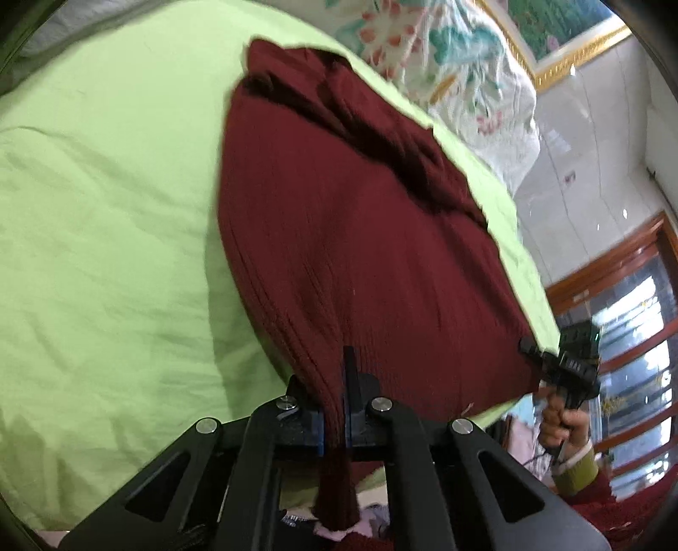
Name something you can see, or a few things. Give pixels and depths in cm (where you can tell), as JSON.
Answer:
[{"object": "light green bed sheet", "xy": [106, 211]}, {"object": "large dark red knit garment", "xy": [360, 237], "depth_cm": 19.1}, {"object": "wooden-framed window", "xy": [626, 321]}]

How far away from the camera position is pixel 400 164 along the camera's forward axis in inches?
11.13

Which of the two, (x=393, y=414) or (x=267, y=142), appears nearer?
(x=393, y=414)

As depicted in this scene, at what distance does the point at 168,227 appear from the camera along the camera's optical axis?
4.30 inches

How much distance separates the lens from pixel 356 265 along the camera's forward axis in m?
0.177

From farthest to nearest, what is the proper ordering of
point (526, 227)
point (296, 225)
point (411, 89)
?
point (526, 227), point (411, 89), point (296, 225)

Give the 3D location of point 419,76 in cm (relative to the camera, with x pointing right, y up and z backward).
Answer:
(21.6, 54.1, -48.5)

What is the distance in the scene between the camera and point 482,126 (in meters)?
0.648

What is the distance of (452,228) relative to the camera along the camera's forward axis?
319 mm

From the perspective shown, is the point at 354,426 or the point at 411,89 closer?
the point at 354,426

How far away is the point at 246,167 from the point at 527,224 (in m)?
1.997

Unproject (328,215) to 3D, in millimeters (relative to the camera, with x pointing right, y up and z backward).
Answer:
(-4, 51, -180)

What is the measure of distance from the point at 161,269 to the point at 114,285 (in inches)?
0.96

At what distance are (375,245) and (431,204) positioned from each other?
17.7 cm

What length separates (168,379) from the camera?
87 millimetres

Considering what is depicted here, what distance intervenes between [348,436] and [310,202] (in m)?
0.149

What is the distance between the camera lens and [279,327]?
4.38 inches

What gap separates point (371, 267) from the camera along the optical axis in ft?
0.612
